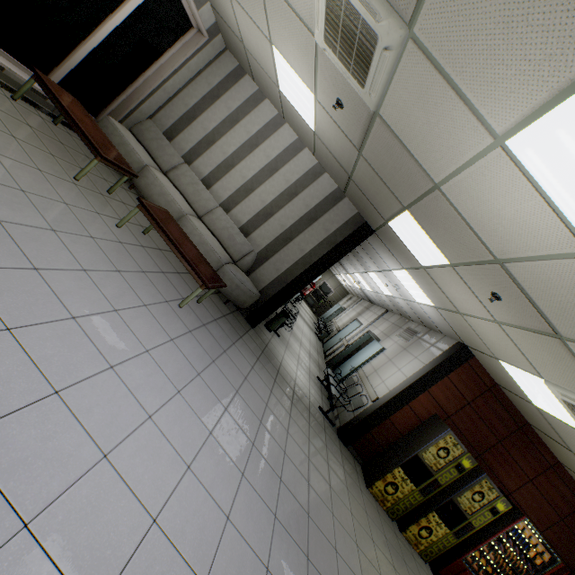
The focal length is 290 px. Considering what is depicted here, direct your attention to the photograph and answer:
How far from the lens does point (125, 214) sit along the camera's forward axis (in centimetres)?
457

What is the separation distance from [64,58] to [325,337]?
13.0 m

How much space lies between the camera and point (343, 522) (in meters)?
3.81

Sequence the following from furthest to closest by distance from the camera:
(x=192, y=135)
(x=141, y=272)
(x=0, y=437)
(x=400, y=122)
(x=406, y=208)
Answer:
(x=192, y=135), (x=406, y=208), (x=141, y=272), (x=400, y=122), (x=0, y=437)

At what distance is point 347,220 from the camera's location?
19.7 feet

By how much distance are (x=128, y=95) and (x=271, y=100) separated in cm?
283

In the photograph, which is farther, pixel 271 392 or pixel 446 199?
pixel 271 392

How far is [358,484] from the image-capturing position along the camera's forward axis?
5.29 meters

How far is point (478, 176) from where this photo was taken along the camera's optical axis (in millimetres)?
2396

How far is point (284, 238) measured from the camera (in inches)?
242

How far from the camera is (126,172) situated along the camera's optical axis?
4445 mm

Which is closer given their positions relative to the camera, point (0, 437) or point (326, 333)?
point (0, 437)

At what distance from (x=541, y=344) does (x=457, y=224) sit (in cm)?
177

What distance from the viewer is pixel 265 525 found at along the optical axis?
255cm

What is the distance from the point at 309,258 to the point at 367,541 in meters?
4.72

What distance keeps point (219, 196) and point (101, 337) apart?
4495 mm

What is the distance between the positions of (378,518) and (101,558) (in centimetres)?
508

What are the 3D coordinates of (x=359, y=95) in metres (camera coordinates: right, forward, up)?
(0.75, 3.00, 2.00)

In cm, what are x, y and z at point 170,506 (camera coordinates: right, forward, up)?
(-78, 192, -146)

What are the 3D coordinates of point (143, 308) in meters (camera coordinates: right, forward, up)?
(-1.62, 3.22, -0.24)

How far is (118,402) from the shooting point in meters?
2.12

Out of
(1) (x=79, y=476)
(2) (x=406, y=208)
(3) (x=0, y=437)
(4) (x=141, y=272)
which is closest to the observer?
(3) (x=0, y=437)
